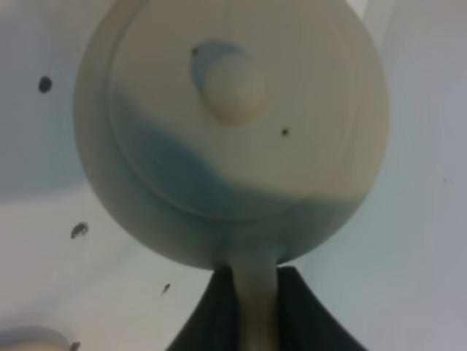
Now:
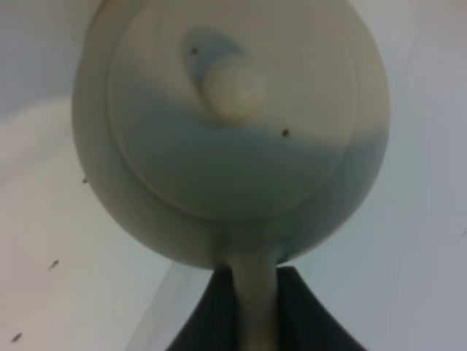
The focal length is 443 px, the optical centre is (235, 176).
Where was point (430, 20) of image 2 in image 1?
out of view
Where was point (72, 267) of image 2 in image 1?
[184, 289]
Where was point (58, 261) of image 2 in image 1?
[169, 285]
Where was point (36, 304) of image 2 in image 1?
[158, 329]
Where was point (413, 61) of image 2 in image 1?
out of view
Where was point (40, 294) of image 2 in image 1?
[159, 319]
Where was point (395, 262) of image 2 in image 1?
out of view
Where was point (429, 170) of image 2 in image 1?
out of view
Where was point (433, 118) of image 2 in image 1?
out of view
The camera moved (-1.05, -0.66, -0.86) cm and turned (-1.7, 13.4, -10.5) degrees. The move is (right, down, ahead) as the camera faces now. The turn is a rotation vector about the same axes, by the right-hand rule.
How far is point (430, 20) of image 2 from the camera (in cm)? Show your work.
Same point in image 1: out of view, so can't triangulate
Estimated depth ≈ 37.1 cm
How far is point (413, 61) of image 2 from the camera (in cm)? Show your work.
Same point in image 1: out of view, so can't triangulate
Estimated depth ≈ 38.5 cm
